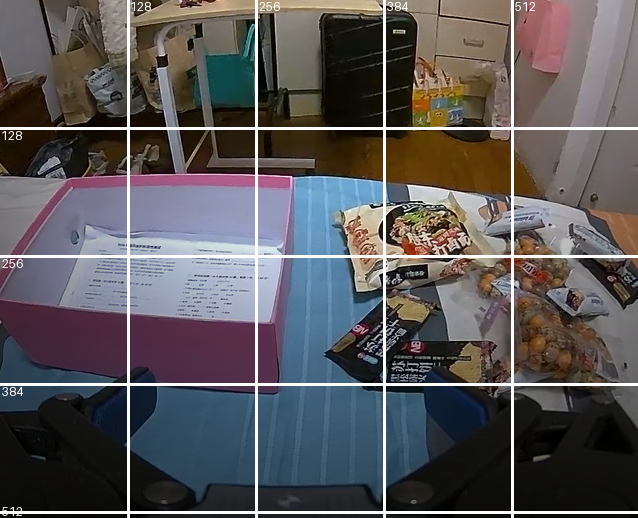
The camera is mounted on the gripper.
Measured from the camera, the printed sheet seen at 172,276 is 0.5 m away.
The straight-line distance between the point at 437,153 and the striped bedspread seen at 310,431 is 1.5 m.
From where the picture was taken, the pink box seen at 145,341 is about 0.3 m away.
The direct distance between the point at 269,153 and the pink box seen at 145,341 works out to 1.2 m.
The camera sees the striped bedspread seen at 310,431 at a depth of 0.4 m.
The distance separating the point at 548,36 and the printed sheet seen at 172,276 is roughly 1.4 m.
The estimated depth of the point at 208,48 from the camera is 1.6 m.
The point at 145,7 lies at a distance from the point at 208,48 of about 0.3 m.
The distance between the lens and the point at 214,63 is 1.4 m.
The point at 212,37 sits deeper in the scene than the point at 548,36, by 0.5 m.
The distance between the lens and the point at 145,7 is 1.4 m.
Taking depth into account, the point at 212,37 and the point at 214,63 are 0.4 m apart.
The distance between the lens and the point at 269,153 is 1.5 m.
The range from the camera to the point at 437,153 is 1.6 m.
